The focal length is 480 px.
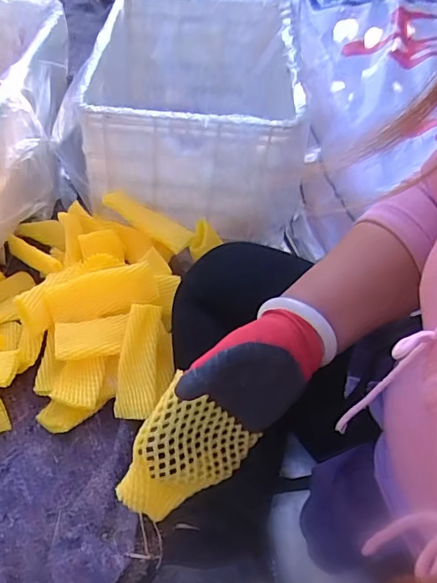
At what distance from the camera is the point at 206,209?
0.849 m

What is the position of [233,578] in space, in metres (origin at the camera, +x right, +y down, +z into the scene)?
(0.015, 0.302, 0.484)

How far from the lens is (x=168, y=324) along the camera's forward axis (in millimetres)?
724

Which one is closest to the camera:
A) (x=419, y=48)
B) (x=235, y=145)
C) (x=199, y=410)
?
(x=199, y=410)

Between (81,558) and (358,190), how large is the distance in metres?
0.728

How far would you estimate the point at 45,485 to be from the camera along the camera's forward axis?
1.919 feet

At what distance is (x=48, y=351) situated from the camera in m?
0.642

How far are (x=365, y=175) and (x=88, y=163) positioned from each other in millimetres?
485

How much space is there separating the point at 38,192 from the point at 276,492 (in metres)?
0.579

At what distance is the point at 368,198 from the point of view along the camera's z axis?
0.866m

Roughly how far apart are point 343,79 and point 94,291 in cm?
79.0

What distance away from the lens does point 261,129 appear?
0.742 metres

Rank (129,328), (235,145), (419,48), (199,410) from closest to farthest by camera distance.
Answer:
(199,410) → (129,328) → (235,145) → (419,48)

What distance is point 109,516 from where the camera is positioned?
55.9cm

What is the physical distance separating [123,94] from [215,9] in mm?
270

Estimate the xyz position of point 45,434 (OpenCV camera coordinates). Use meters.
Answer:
(-0.239, 0.198, 0.622)

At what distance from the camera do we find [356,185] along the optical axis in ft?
2.962

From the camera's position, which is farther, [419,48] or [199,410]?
[419,48]

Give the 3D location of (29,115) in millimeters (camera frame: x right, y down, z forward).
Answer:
(-283, -259, 705)

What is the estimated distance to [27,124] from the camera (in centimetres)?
69.9

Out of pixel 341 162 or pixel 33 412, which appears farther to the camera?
pixel 341 162

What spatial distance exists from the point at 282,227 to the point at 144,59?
54.9 cm

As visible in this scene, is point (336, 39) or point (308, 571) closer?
point (308, 571)
